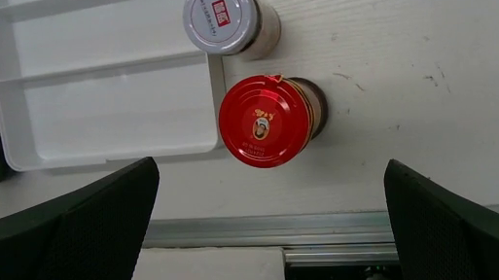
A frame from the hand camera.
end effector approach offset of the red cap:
90 millimeters.
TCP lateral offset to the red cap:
Left 9 millimeters.
